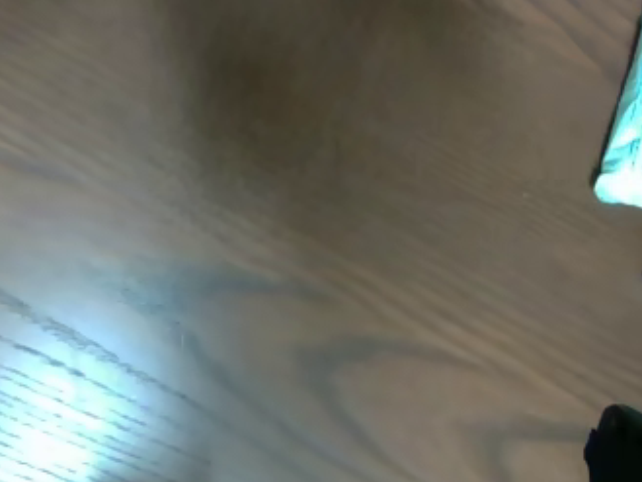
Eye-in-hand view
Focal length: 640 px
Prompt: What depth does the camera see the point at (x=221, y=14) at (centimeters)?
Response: The point at (x=221, y=14) sits about 32.5 cm away.

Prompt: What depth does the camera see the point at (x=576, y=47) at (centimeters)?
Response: The point at (x=576, y=47) sits about 37.0 cm away.

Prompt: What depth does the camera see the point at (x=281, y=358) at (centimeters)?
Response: The point at (x=281, y=358) sits about 34.2 cm away.

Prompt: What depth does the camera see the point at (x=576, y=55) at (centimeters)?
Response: The point at (x=576, y=55) sits about 37.0 cm away.

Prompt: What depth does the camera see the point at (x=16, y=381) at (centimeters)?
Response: The point at (x=16, y=381) sits about 31.3 cm away.

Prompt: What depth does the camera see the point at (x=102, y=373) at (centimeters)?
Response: The point at (x=102, y=373) sits about 32.2 cm away.

